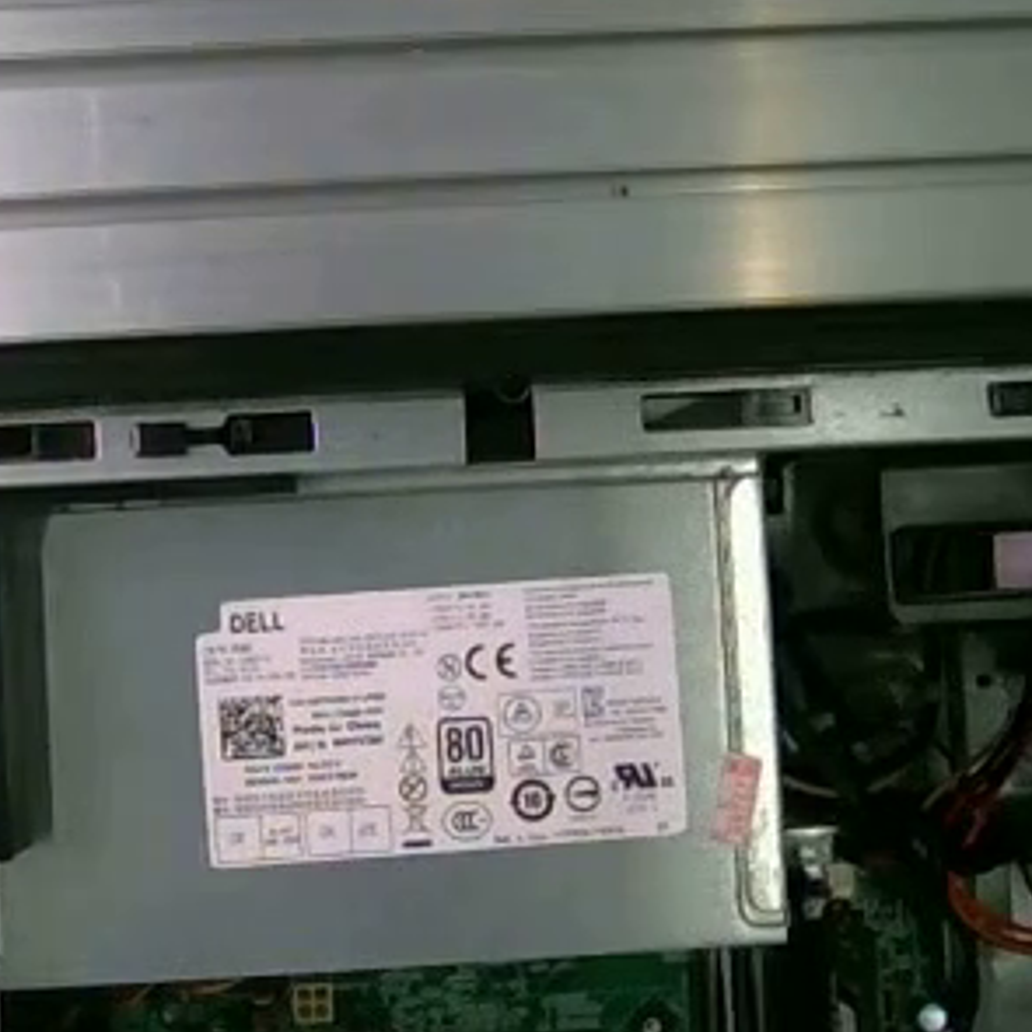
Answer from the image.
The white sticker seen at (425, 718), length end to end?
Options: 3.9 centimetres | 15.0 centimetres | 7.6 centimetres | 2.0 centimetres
7.6 centimetres
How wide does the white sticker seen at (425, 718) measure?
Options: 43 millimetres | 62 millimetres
43 millimetres
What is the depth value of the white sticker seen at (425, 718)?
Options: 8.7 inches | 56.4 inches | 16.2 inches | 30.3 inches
8.7 inches
